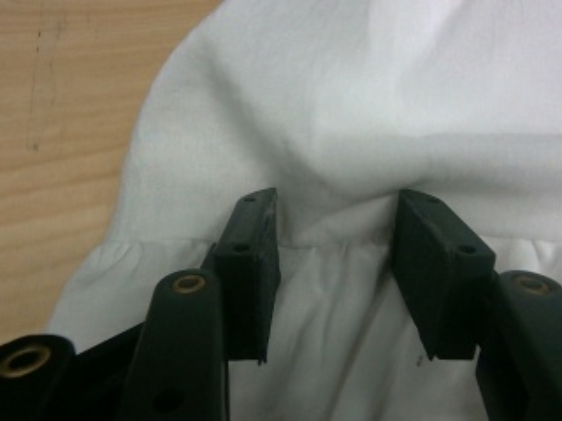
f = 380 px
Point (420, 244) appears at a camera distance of 0.08 meters.
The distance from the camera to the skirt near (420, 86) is 0.12 meters.
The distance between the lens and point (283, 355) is 0.09 meters.
